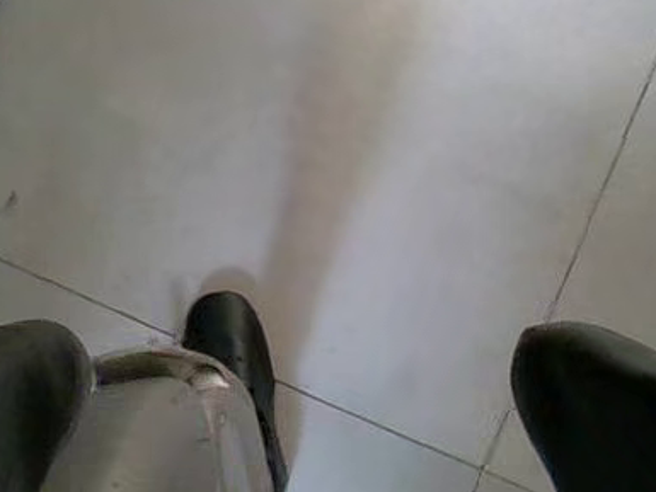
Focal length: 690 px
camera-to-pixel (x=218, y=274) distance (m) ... 0.616
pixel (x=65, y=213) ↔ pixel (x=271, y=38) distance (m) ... 0.244
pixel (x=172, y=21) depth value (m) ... 0.613
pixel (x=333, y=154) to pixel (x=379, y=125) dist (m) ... 0.047
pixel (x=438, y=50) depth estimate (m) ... 0.620
